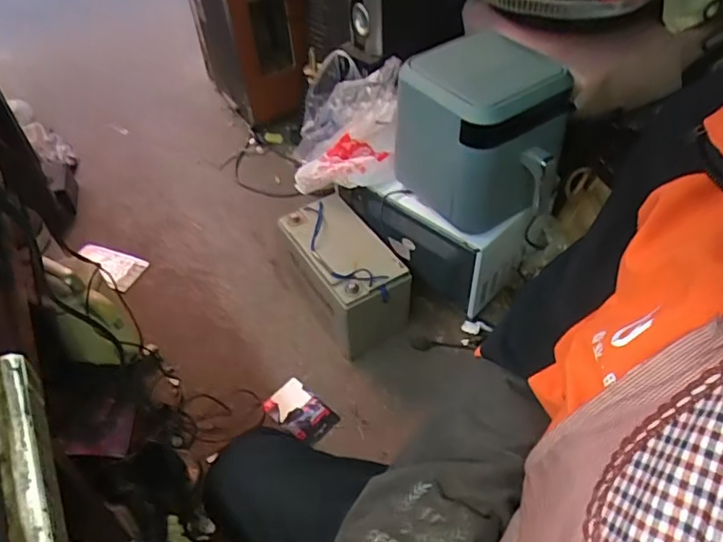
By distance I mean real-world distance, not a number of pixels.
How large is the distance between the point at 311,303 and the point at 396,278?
12.22 inches

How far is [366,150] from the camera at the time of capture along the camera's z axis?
153.4cm

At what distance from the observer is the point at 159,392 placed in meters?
1.321

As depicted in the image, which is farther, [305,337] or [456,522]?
[305,337]

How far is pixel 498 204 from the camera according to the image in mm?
1238

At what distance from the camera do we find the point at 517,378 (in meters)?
0.396

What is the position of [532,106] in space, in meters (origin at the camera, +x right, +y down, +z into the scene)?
(0.349, -0.337, 1.171)

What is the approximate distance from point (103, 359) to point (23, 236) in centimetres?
45.0

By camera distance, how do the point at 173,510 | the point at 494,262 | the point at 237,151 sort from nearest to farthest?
the point at 173,510 → the point at 494,262 → the point at 237,151

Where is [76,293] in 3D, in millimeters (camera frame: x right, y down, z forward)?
(-615, 49, 1208)

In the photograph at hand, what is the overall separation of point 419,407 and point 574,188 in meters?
0.663

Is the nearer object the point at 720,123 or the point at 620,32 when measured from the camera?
the point at 720,123

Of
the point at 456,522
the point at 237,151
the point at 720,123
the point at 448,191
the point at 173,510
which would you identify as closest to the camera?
the point at 720,123

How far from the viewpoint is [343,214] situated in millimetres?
1455

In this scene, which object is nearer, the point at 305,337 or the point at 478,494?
the point at 478,494

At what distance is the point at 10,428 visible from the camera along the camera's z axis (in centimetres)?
41.5

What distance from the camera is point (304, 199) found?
1.780 m

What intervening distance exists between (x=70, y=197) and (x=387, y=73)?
108.0 cm

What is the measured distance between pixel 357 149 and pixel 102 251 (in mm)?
808

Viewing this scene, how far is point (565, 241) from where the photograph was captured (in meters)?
1.417

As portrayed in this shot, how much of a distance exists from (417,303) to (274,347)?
37.5 cm

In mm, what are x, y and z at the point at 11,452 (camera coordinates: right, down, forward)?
(-252, 131, 403)

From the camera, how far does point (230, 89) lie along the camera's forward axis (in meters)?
2.258
